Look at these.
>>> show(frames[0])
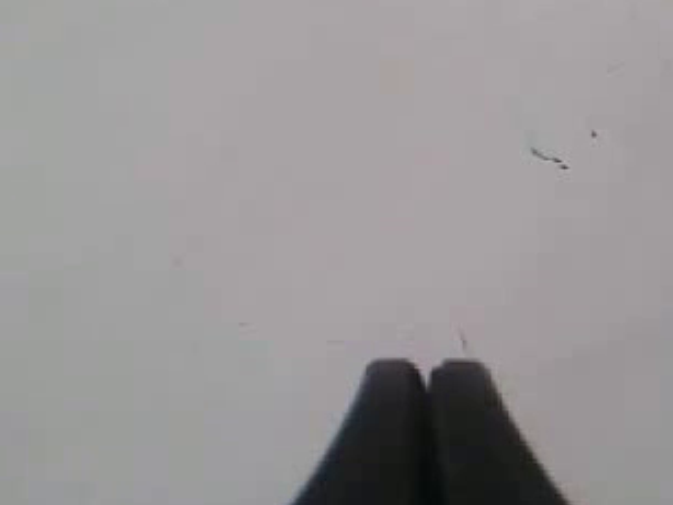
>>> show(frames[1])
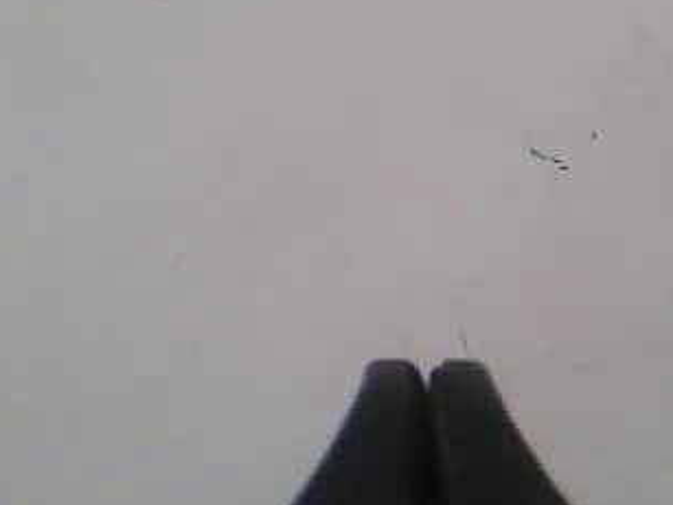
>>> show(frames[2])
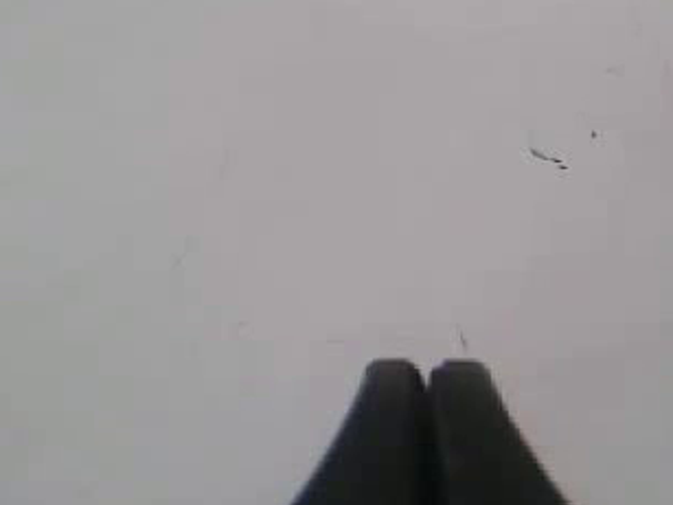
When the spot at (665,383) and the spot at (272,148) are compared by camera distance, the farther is the spot at (272,148).
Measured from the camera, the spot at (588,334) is 19.2 centimetres away.
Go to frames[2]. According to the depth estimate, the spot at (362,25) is 25.3 centimetres from the camera.
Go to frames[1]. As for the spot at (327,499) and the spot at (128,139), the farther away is the spot at (128,139).
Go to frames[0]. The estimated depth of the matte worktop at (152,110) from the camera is 36.6 centimetres.
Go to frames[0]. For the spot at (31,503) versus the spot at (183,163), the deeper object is the spot at (183,163).
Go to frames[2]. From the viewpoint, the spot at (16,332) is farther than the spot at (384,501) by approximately 13.4 centimetres.
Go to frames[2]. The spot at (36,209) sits 24.0 centimetres from the camera.
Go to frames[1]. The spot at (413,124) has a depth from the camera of 33.9 centimetres.
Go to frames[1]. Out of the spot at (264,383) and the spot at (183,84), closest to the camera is the spot at (264,383).
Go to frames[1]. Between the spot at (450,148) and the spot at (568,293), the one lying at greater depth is the spot at (450,148).
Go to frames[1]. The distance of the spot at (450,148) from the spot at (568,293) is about 6.8 centimetres.
